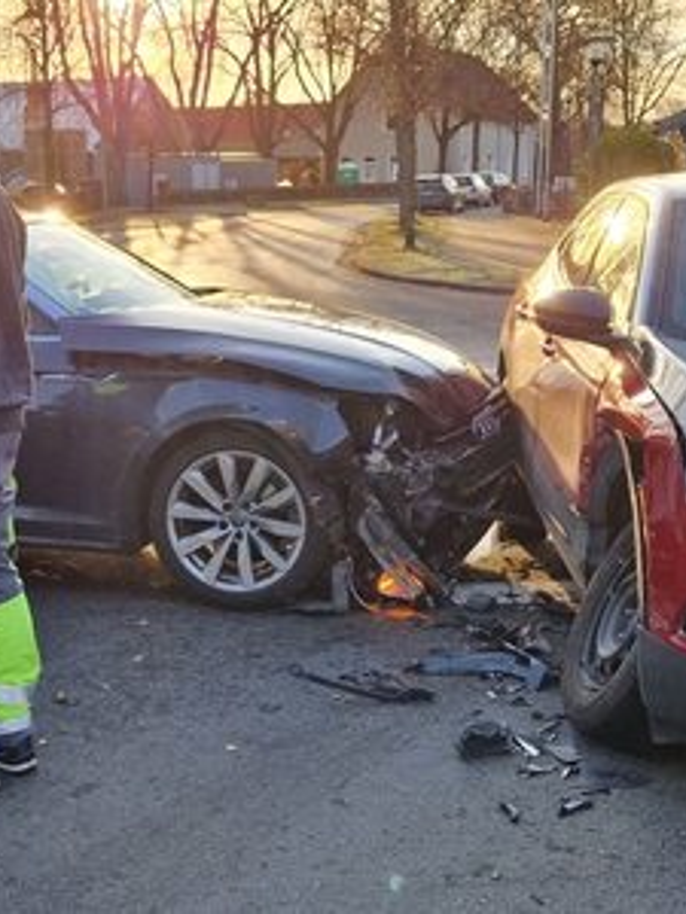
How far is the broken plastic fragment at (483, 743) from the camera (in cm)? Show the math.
Opposite edges: (455, 744), (511, 734)
Physical span ≈ 16.5 cm
Span in pixels = sqrt((511 - 455)^2 + (744 - 734)^2) = 57 px
Focal length ≈ 1280 px
Distance = focal length * physical span / span in pixels = 1280 * 16.5 / 57 = 370.5 cm
